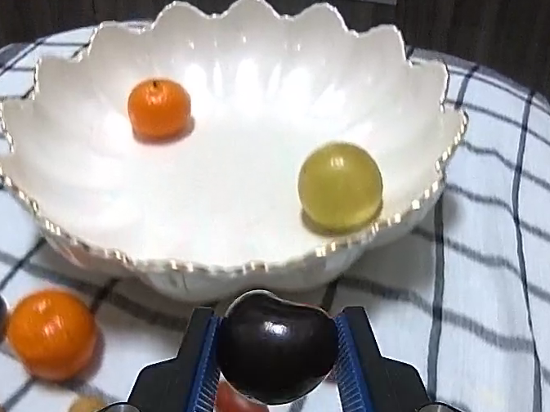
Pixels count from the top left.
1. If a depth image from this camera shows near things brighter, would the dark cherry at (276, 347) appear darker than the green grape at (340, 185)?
no
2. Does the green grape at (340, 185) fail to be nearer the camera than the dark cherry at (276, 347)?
yes
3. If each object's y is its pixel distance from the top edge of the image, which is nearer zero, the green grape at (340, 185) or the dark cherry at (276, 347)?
the green grape
